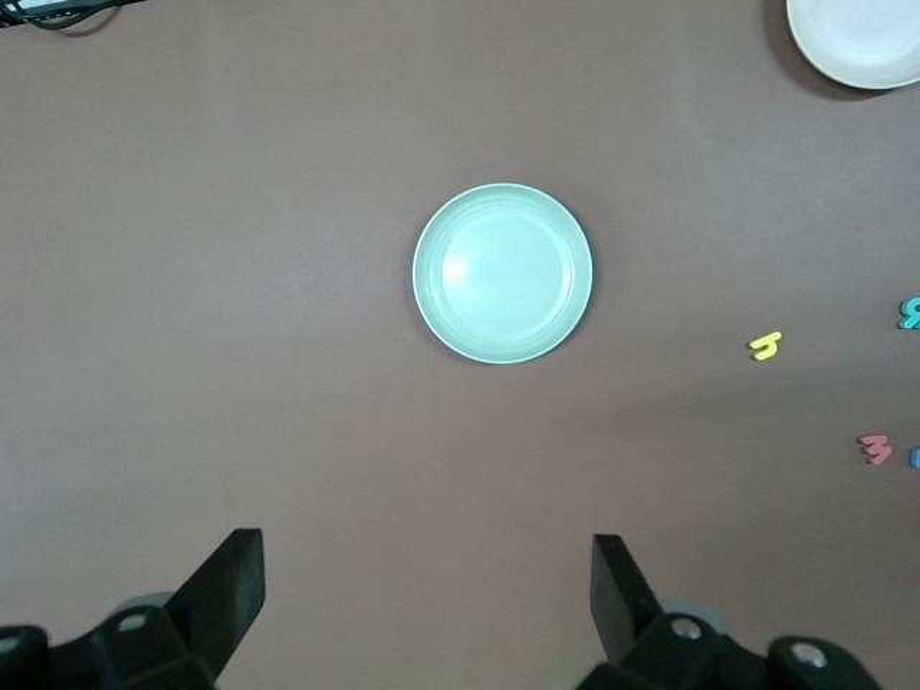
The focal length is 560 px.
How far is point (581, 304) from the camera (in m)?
0.622
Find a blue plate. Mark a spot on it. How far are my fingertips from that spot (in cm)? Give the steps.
Where the fingertips would meet: at (429, 561), depth ≈ 16.4 cm
Blue plate: at (503, 255), depth ≈ 63.5 cm
Forward = object depth − fingertip depth = 63.5 − 16.4 = 47.1 cm
Right of the fingertips ≈ 5.5 cm
Down from the fingertips ≈ -17.2 cm
Distance = √(forward² + right² + down²) = √(47.1² + 5.5² + (-17.2)²) = 50.4 cm
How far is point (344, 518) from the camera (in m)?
0.692
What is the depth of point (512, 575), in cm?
68.5
